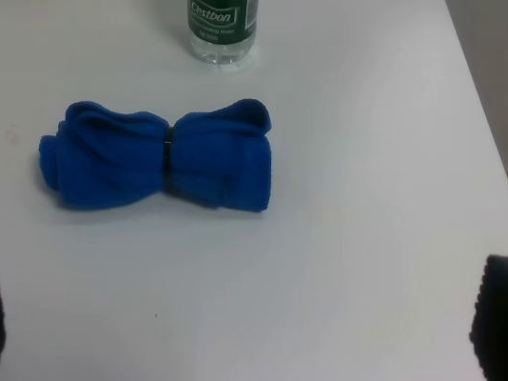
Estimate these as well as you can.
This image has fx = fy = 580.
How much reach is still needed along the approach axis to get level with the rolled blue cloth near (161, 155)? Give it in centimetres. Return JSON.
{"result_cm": 26.8}
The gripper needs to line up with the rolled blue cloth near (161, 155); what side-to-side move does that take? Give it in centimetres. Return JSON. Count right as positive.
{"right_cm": -4.3}
